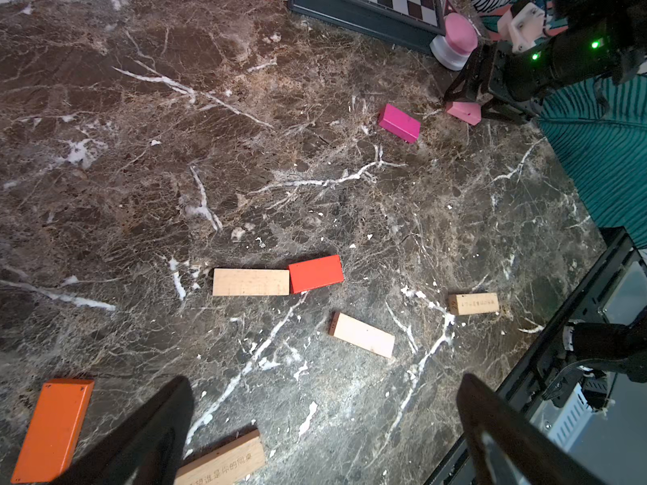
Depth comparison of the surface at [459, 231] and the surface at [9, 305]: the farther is the surface at [459, 231].
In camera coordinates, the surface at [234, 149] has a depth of 309mm.
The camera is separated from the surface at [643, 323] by 344mm.
